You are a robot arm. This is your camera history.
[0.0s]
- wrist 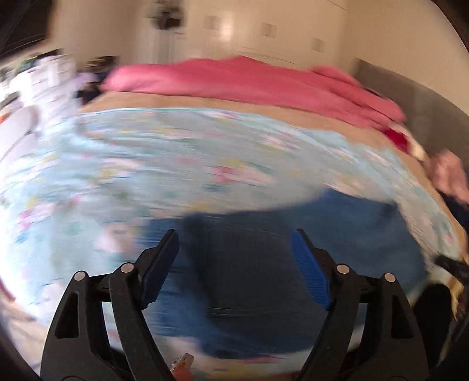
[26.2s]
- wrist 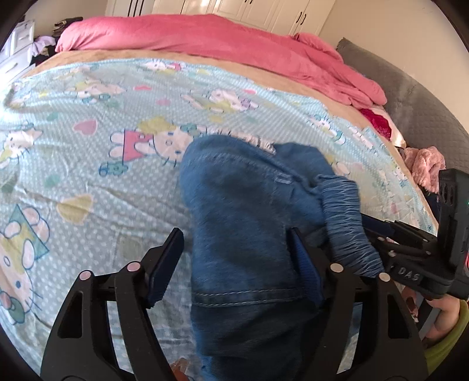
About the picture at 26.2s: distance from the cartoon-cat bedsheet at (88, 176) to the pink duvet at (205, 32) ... 0.602 meters
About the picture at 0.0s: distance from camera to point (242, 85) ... 0.659 meters
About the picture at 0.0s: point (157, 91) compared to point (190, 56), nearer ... point (157, 91)
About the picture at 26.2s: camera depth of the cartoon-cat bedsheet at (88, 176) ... 0.126 meters
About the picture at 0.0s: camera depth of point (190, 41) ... 1.903 meters
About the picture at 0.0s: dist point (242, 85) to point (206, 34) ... 2.124 meters
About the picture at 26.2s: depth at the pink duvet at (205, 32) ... 0.440 meters
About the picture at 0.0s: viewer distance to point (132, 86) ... 0.632 meters
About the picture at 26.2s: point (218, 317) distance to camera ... 0.060 meters
